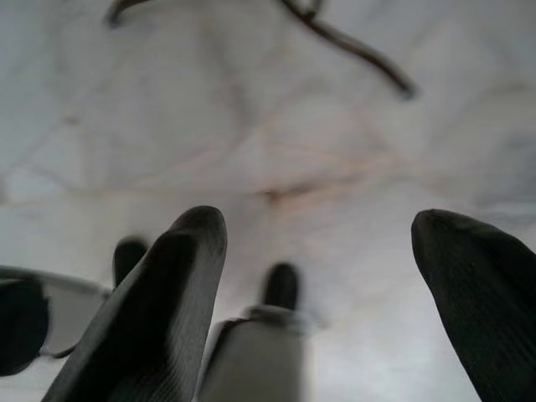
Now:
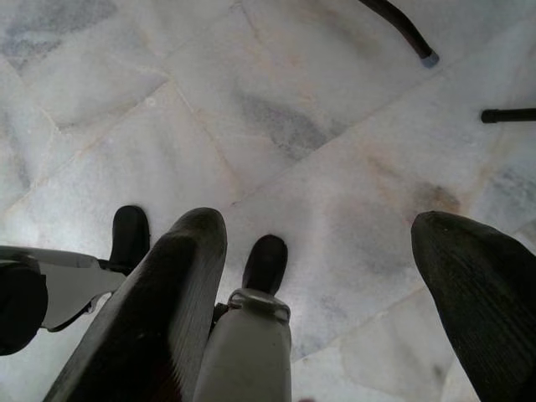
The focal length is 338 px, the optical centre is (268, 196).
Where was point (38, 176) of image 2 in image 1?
hidden
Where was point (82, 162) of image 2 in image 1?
hidden
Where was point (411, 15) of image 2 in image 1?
out of view
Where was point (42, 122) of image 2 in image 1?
hidden
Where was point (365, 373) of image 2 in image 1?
out of view
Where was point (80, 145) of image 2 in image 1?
hidden
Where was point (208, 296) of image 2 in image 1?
on the gripper
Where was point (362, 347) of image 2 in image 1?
out of view
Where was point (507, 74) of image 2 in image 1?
out of view
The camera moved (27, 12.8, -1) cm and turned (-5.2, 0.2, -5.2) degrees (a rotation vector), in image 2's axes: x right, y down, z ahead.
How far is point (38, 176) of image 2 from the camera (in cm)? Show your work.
In image 1: hidden, so can't triangulate
Estimated depth: about 68.3 cm
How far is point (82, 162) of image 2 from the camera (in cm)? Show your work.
In image 1: hidden, so can't triangulate
Estimated depth: about 67.4 cm
